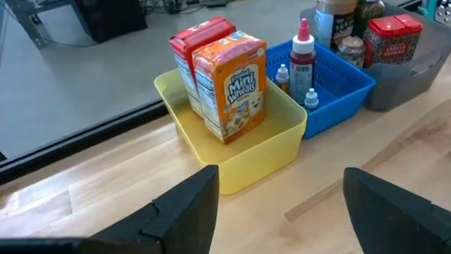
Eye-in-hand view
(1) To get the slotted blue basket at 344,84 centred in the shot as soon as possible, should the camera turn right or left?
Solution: Right
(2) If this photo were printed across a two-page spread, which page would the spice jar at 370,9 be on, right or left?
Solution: Right
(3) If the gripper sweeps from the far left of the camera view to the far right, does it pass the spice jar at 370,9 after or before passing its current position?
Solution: After
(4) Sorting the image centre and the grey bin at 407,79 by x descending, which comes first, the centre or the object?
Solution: The object
